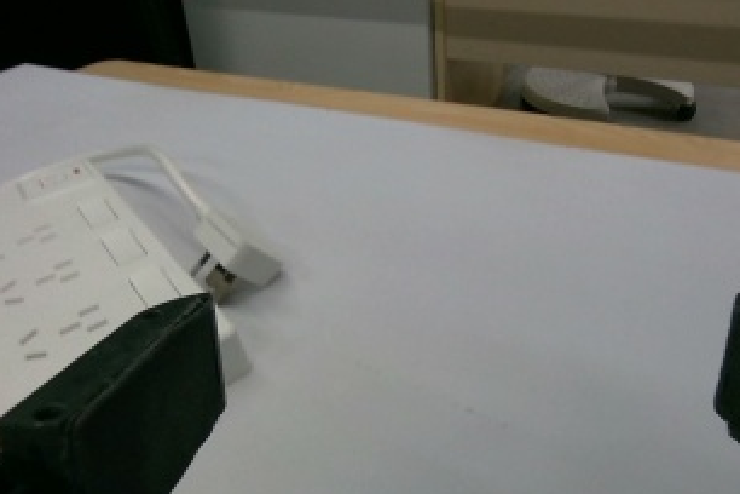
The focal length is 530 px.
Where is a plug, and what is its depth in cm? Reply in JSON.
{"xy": [238, 257], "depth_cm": 24.3}
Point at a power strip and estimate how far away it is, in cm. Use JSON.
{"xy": [64, 267], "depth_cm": 24.7}
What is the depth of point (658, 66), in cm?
131.7
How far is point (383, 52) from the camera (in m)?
1.50
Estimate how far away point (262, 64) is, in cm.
163.7
